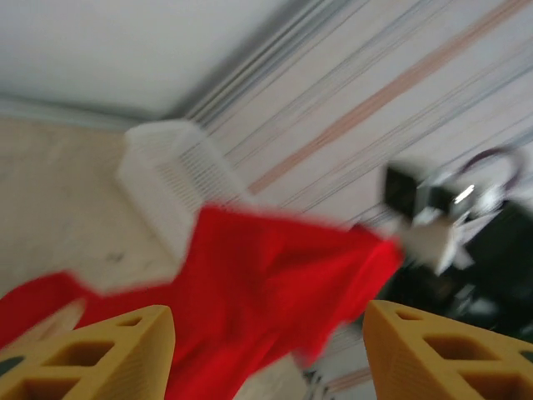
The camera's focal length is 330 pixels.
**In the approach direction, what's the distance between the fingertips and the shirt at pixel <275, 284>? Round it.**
~0.08 meters.

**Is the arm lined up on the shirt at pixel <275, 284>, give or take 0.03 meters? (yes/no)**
No.

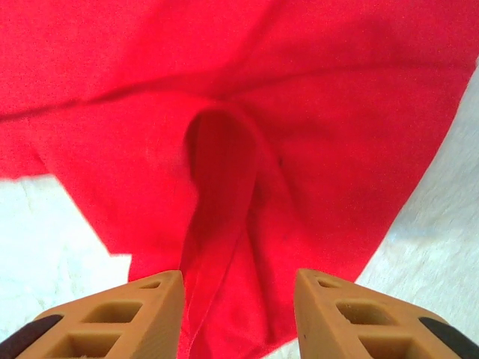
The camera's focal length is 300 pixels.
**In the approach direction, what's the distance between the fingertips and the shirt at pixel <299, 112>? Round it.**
~0.06 meters.

